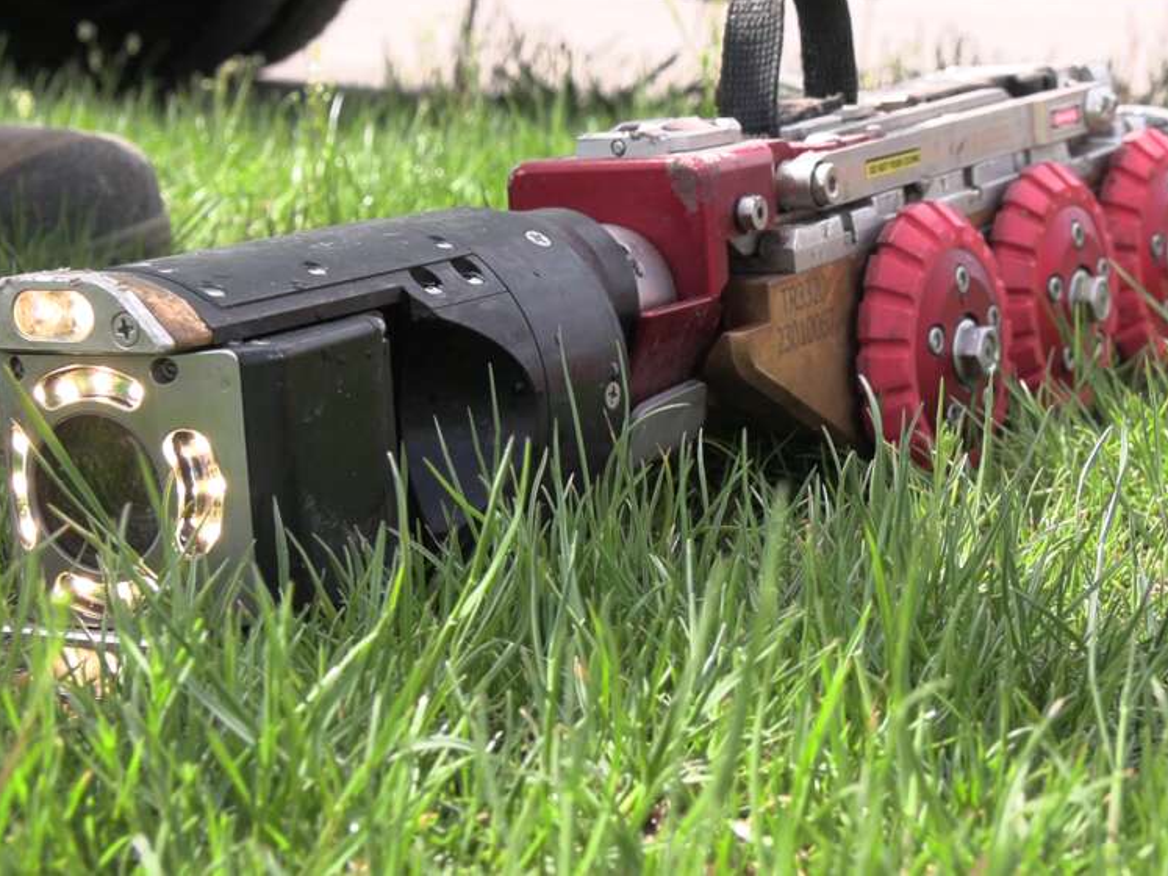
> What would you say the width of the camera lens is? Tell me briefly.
Around 0.06 m across.
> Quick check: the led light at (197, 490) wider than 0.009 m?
yes
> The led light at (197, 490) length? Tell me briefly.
It's about 0.05 m long.
